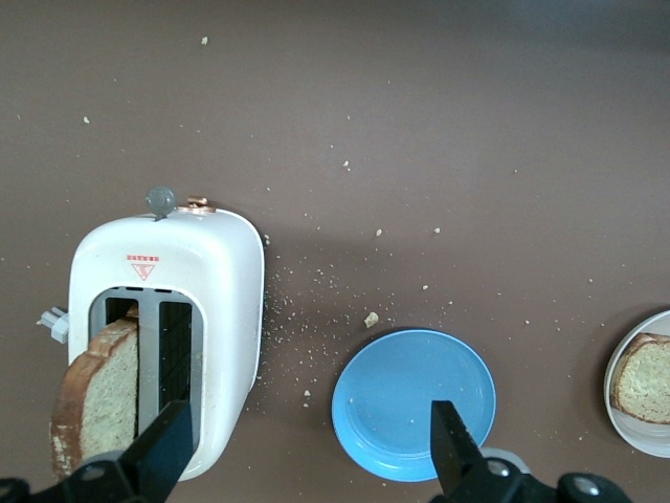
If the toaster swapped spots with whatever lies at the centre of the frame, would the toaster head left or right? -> Right.
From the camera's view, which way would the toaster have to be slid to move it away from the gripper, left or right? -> Left.
